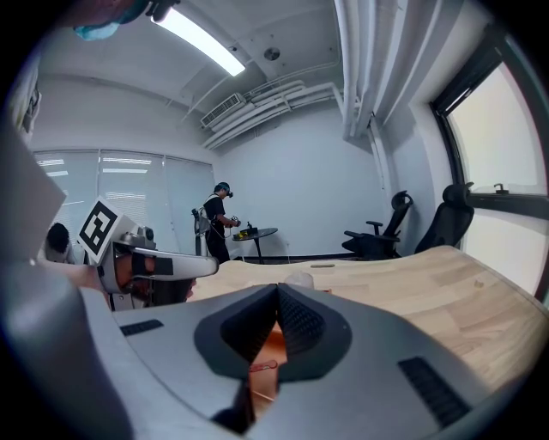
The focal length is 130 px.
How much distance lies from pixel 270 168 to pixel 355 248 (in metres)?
1.934

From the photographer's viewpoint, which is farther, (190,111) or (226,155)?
(226,155)

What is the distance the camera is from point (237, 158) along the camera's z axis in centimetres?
262.3

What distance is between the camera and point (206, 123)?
6.233 ft

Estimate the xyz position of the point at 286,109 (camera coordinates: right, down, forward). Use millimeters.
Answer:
(178, -1867, 1810)

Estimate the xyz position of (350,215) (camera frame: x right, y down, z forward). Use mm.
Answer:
(1167, -68, 1885)

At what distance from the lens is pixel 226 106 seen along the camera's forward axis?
1678 millimetres

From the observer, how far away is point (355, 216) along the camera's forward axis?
1.852 m

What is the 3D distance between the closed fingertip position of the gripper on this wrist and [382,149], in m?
1.913

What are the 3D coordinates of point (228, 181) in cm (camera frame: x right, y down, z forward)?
(-107.4, -84.9, 275.2)

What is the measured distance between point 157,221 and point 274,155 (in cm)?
231.0

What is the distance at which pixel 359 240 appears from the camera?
1.261 m

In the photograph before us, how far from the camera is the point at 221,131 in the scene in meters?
2.090

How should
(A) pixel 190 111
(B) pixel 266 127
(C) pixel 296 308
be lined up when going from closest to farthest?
(C) pixel 296 308
(A) pixel 190 111
(B) pixel 266 127

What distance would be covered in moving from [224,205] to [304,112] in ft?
8.311

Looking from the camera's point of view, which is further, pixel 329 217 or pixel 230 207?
pixel 230 207

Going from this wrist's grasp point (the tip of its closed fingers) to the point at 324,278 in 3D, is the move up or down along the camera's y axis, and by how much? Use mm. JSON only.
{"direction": "down", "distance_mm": 190}

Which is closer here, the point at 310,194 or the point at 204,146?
the point at 310,194

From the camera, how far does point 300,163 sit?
210.9 centimetres

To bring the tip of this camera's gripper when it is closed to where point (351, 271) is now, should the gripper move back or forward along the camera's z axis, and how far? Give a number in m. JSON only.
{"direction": "forward", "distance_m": 0.382}

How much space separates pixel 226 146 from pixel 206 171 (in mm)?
798

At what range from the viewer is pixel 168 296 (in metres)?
0.128

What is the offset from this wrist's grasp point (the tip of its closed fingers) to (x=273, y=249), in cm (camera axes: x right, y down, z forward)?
(-5.8, 55.2, 245.7)

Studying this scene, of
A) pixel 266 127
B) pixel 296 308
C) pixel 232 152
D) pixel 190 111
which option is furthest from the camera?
pixel 232 152

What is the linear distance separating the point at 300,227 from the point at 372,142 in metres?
1.719

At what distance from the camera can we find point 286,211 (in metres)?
2.328

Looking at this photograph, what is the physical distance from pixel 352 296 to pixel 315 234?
188.5cm
